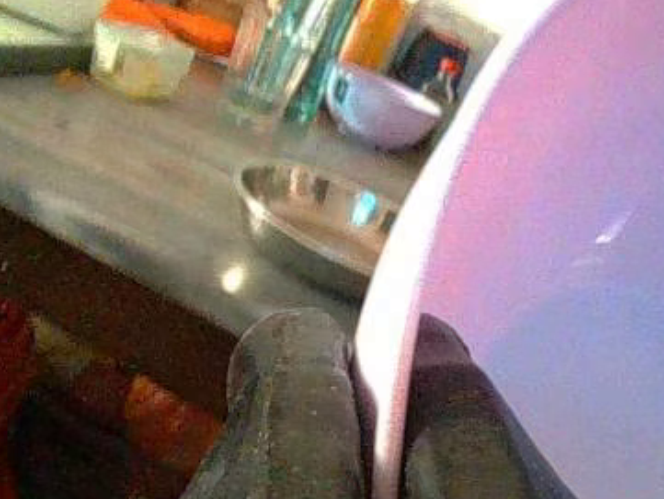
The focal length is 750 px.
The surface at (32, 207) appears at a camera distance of 0.39 metres.
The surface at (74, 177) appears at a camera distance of 0.42 metres.
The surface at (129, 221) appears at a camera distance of 0.40 metres.
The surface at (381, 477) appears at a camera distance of 0.07 metres.
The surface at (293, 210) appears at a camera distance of 0.49 metres.
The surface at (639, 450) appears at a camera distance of 0.14 metres.
